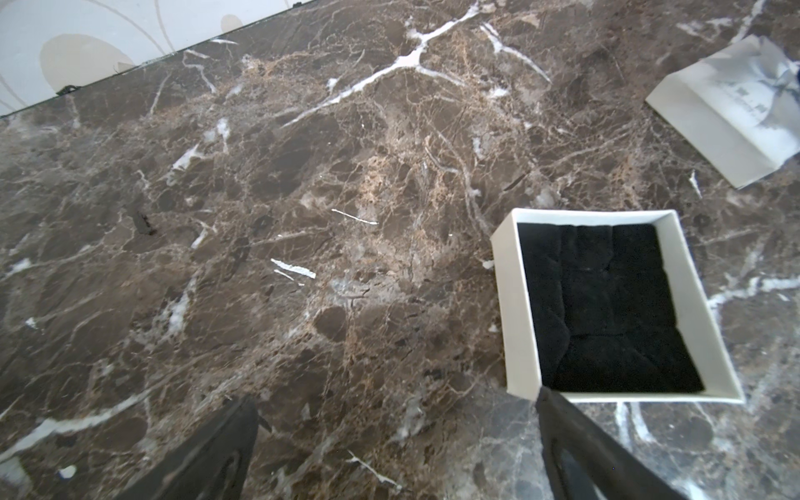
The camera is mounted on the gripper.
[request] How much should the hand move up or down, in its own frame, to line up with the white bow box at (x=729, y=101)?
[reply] 8.6 centimetres up
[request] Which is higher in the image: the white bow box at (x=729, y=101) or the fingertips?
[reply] the white bow box at (x=729, y=101)
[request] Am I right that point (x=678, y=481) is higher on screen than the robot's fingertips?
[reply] no
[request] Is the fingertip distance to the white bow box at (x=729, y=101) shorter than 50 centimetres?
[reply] yes
